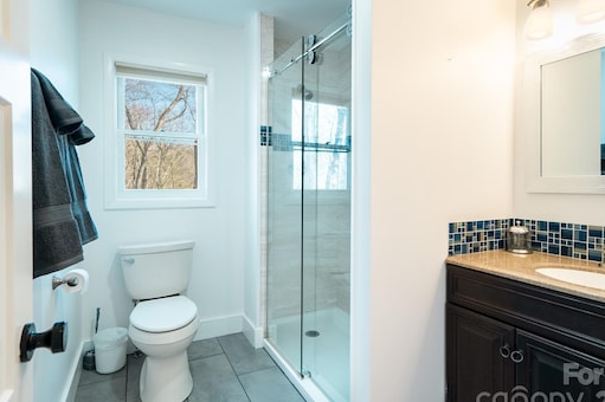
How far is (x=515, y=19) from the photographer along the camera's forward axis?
167cm

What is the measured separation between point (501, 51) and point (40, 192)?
2031 millimetres

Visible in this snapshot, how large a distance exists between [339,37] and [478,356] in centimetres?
168

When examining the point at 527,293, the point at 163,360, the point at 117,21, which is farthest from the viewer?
the point at 117,21

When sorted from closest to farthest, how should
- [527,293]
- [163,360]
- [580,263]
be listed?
[527,293] < [580,263] < [163,360]

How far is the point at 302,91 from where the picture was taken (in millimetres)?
2168

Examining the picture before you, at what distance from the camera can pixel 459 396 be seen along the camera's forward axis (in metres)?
1.52

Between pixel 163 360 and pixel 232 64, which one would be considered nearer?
pixel 163 360

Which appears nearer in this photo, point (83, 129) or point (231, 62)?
point (83, 129)

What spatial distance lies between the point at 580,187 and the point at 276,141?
1.76 metres

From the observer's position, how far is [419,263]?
147 centimetres

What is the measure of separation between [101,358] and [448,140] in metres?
2.41

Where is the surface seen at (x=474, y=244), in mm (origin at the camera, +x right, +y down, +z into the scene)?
(835, 205, 1631)

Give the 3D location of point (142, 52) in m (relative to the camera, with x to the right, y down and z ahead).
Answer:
(-1.16, -1.08, 2.38)

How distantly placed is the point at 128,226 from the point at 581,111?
2728 millimetres

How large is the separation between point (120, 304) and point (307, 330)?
4.41 feet

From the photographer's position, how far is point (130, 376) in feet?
7.18

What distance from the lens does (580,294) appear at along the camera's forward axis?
1.09m

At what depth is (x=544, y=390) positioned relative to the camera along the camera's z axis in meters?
1.23

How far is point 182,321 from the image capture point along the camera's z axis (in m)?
1.90

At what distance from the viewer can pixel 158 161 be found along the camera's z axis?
256cm

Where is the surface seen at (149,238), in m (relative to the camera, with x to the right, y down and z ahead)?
(-1.10, 0.26, 2.46)
